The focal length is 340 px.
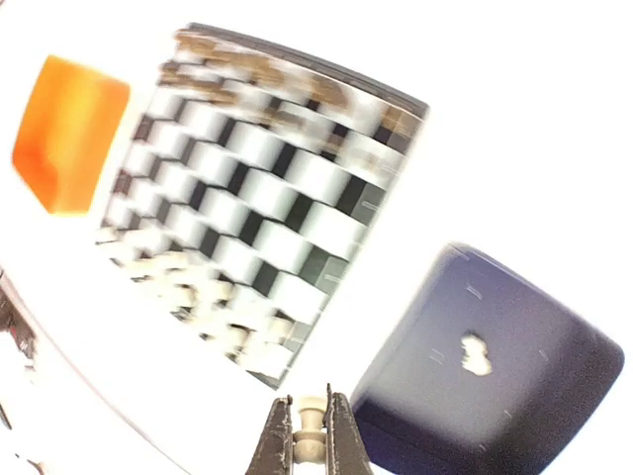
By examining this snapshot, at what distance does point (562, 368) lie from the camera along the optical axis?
23.5cm

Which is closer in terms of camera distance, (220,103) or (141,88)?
(220,103)

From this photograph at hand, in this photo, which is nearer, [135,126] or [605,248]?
[605,248]

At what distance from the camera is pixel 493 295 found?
0.26 meters

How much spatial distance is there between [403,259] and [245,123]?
0.611 ft

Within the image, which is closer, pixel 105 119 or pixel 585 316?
pixel 585 316

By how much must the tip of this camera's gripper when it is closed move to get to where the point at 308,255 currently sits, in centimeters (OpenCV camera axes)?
(0.0, -3.7, 19.3)

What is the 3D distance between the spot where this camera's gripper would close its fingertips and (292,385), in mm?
220

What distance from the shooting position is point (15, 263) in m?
0.46

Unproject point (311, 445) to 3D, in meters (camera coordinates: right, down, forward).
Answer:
(0.000, 0.054, 0.077)

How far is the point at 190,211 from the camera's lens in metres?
0.32

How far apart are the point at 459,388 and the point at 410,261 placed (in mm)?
125

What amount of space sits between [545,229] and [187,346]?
372 mm

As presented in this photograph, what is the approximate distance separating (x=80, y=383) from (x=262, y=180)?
16.39 inches

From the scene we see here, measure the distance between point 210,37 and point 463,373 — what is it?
425 millimetres

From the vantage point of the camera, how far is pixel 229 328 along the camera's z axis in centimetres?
31.0

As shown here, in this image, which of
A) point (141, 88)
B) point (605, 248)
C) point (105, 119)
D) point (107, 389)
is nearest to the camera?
point (605, 248)

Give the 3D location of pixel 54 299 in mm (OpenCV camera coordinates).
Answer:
(-394, 96, 419)

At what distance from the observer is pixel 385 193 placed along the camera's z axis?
267mm

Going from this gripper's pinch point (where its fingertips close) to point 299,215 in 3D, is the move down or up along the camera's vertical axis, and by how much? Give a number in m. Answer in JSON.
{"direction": "up", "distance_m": 0.071}

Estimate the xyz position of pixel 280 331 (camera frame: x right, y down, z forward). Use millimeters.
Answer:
(-26, 83, 295)

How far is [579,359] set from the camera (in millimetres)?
230

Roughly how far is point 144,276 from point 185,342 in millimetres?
87

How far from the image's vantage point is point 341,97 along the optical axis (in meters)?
0.27

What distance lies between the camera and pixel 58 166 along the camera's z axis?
0.39m

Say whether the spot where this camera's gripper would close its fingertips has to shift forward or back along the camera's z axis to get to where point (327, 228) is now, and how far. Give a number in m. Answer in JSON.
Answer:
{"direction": "forward", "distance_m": 0.188}

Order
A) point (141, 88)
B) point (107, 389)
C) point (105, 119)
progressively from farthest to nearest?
1. point (107, 389)
2. point (141, 88)
3. point (105, 119)
